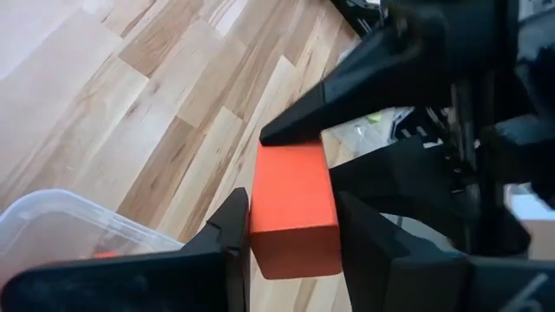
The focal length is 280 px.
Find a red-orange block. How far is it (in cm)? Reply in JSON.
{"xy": [290, 208], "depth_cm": 9.3}
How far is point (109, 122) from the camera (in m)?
0.287
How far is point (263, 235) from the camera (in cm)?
8.8
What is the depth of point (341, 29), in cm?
57.6
